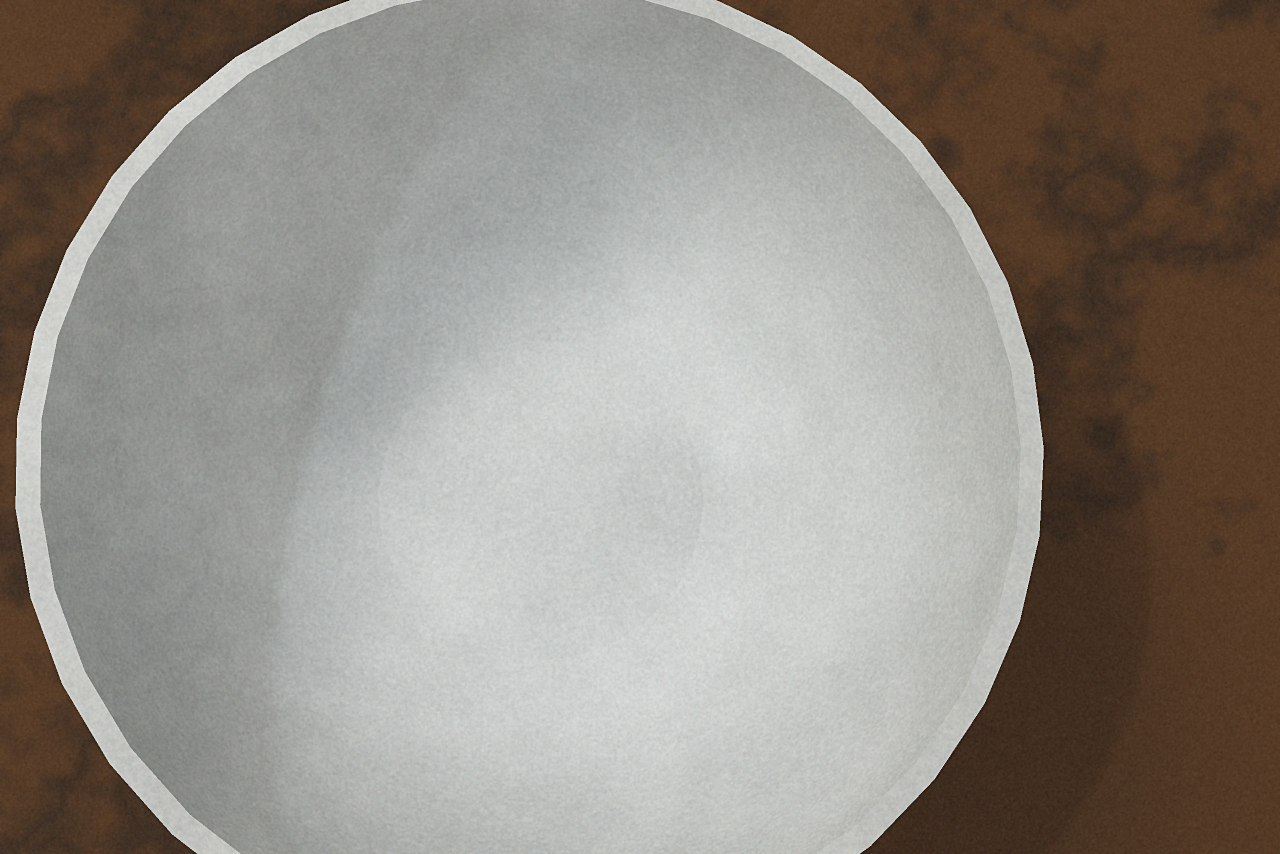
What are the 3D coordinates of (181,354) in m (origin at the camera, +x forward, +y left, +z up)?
(0.221, 0.066, 0.010)

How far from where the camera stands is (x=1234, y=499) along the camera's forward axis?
0.252 m

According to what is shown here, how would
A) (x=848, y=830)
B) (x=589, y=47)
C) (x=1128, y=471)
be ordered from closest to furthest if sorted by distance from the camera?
(x=848, y=830) < (x=589, y=47) < (x=1128, y=471)

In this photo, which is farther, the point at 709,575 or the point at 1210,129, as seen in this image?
the point at 1210,129

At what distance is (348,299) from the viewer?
239 millimetres

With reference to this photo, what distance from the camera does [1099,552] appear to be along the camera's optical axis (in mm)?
249

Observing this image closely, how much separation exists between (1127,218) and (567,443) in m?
0.104

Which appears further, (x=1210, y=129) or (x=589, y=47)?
(x=1210, y=129)

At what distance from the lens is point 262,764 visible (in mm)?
208

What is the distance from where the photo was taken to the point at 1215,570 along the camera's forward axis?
24.9 centimetres

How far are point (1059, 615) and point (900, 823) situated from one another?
4.2 centimetres

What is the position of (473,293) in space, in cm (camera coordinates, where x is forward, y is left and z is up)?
(24.7, 2.7, 2.1)

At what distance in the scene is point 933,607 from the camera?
0.695 ft

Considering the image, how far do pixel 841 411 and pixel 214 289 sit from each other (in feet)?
0.312

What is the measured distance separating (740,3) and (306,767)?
0.480ft

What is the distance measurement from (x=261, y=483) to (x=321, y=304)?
1.14 inches

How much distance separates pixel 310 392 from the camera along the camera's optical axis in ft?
0.783

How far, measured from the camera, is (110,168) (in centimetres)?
25.3

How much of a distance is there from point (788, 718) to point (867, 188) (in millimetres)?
77

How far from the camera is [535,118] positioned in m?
0.232

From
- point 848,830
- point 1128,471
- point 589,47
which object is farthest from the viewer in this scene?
point 1128,471

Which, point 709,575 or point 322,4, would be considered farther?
point 322,4

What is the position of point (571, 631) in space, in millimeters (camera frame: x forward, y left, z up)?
(237, 11, -32)
